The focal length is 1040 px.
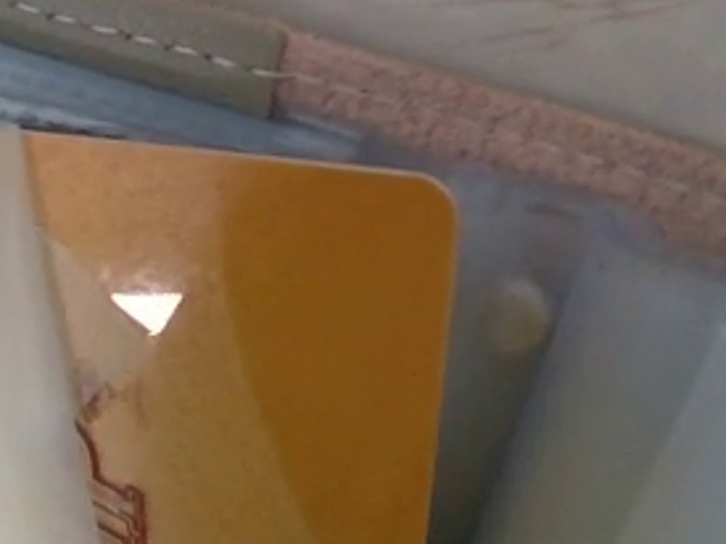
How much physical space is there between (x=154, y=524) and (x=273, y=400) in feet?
0.055

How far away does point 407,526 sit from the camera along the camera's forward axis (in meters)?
0.080

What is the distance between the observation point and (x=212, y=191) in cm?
7.3

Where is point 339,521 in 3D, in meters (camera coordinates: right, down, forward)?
(-0.002, 0.020, 0.081)

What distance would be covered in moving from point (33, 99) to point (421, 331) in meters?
0.036

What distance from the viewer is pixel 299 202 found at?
7.2 cm

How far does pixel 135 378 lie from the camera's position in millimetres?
79

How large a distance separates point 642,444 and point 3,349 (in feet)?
0.166

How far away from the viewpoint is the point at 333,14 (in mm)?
77

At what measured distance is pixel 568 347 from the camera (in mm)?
79

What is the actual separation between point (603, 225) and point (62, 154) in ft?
0.131

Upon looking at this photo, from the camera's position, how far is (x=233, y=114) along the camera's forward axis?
79 mm

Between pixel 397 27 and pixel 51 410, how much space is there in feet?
0.133

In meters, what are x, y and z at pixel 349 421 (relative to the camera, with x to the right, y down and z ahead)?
(-0.001, 0.011, 0.077)

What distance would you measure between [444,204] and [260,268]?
0.55 inches

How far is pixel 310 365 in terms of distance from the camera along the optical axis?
76 mm

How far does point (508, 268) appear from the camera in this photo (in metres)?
0.079

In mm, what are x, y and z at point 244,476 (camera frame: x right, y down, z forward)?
(-9, 16, 81)
